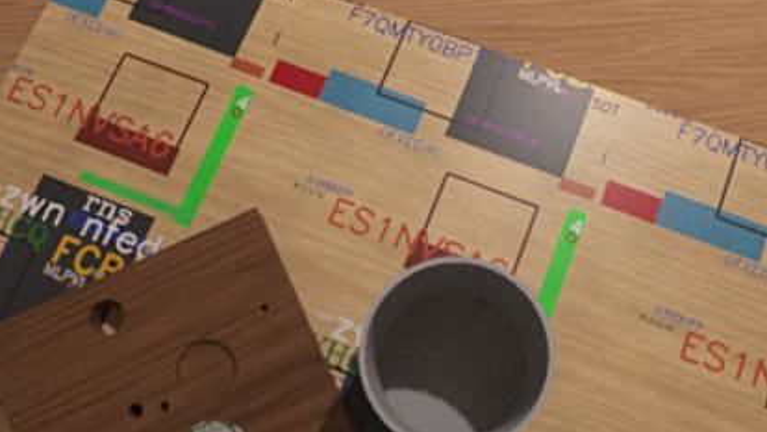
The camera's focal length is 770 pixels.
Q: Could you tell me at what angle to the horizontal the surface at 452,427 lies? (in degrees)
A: Around 0 deg.
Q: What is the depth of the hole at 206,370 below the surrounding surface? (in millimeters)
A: Around 4 millimeters.
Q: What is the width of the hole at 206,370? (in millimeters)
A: Around 34 millimeters.
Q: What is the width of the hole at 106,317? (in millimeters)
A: Around 20 millimeters.
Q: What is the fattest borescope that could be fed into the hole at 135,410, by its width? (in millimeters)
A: Around 8 millimeters.
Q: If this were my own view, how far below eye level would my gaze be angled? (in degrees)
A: Around 75 deg.
